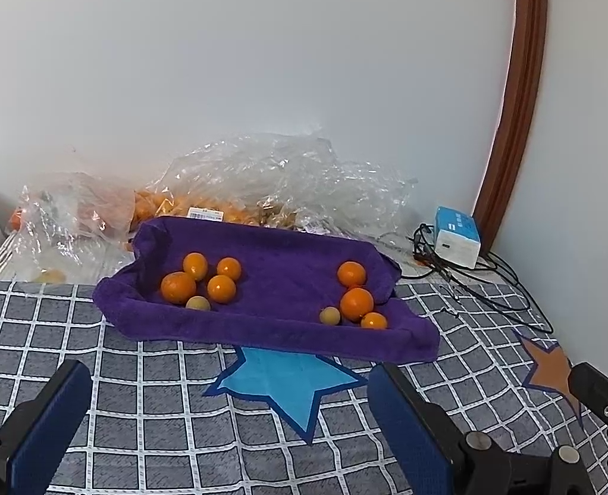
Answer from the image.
By how much does the camera's distance to pixel (89, 279) exceed its distance to pixel (209, 489)?
Answer:
The depth offset of pixel (89, 279) relative to pixel (209, 489) is 17.1 cm.
Where along the depth axis is pixel (209, 104), counting from the camera?
Answer:
Pixel (209, 104) is at a depth of 57.4 cm.
Depth of pixel (196, 93) from the viewer?
Answer:
The distance between the lens and pixel (196, 93) is 55.9 cm.
How far does pixel (478, 56) lie from the point of view of this shot?
Answer:
Pixel (478, 56) lies at roughly 64.1 cm from the camera.
Can you measure pixel (209, 489) to pixel (99, 164)?
Answer:
A string stretched from pixel (209, 489) to pixel (99, 164) would measure 56.2 cm.
i need the depth for pixel (99, 164)
Answer:
Judging by eye, pixel (99, 164) is 56.7 cm from the camera.
Next, the distance between pixel (478, 56) and pixel (196, 93).
Answer:
The distance of pixel (478, 56) from pixel (196, 93) is about 58.2 cm.
Determine whether pixel (450, 39) is located at a distance greater than 40 cm from the camera.
Answer:
yep
